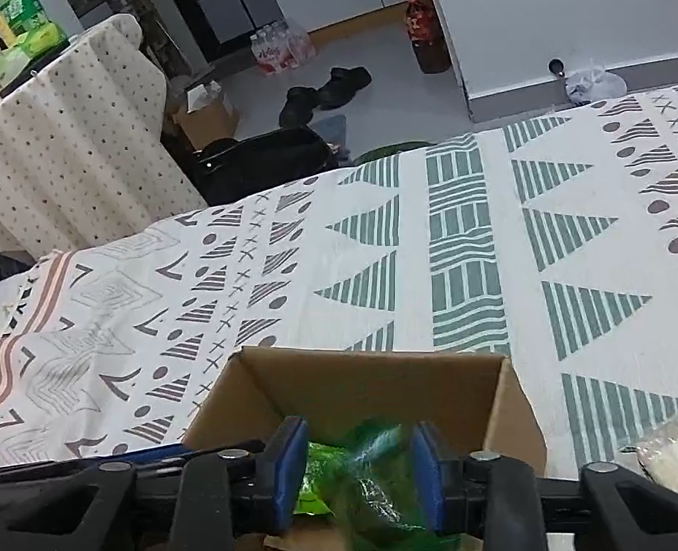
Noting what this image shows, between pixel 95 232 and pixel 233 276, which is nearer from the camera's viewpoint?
pixel 233 276

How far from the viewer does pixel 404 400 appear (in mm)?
263

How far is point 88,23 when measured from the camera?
2.549m

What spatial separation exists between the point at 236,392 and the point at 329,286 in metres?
0.195

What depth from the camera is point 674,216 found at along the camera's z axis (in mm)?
359

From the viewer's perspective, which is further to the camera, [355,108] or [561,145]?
[355,108]

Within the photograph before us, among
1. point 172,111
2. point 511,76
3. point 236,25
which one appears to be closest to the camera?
point 511,76

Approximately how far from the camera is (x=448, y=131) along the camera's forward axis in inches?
60.12

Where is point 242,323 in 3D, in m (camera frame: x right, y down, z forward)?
(-0.087, 0.043, 0.486)

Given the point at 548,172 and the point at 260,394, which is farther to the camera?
the point at 548,172

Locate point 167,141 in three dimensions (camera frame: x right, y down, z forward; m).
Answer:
(-0.510, -0.401, 1.537)

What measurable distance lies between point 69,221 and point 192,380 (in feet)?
1.836

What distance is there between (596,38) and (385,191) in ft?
3.751

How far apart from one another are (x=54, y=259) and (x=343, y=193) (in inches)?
19.25

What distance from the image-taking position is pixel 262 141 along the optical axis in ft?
4.226

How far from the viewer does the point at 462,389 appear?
0.240 meters

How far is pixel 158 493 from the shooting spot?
8.5 cm

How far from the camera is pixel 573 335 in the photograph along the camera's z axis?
0.331 metres

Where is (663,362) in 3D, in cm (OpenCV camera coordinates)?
(19.6, 5.1, 28.5)

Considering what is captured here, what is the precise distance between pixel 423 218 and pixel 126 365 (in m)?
0.329

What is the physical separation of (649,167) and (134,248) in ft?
1.918

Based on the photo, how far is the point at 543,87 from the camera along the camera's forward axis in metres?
1.388

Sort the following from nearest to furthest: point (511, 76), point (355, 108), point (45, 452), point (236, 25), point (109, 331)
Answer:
point (45, 452)
point (109, 331)
point (511, 76)
point (355, 108)
point (236, 25)
